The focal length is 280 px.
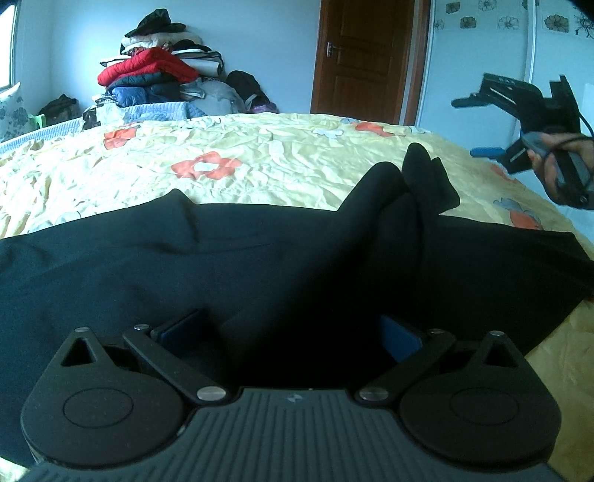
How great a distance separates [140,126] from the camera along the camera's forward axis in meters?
0.53

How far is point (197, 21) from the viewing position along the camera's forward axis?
156.0 cm

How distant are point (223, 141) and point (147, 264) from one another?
330 millimetres

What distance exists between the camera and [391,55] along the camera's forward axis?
188.7 centimetres

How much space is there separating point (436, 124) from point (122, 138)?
1.34 meters

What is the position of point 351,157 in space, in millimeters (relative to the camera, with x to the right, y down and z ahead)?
(84, -137, 392)

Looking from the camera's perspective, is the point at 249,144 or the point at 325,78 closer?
the point at 249,144

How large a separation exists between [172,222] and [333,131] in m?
0.43

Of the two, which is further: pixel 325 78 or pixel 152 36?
pixel 325 78

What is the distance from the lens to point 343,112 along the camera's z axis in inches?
86.56

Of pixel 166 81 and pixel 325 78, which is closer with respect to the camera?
pixel 166 81

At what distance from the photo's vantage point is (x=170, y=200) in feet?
0.69

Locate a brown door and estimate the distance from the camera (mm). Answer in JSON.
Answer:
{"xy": [360, 59], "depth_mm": 1913}

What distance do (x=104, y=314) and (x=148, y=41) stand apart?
2.06 metres

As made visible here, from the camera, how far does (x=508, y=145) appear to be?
2.390ft

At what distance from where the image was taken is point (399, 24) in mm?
1687

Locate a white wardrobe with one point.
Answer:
(501, 56)

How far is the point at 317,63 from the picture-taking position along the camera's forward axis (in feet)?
6.38

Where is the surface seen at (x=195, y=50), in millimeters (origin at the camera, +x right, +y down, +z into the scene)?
(-683, -1369, 1442)

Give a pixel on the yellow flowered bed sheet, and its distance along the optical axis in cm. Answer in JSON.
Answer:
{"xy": [260, 163], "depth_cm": 34.2}
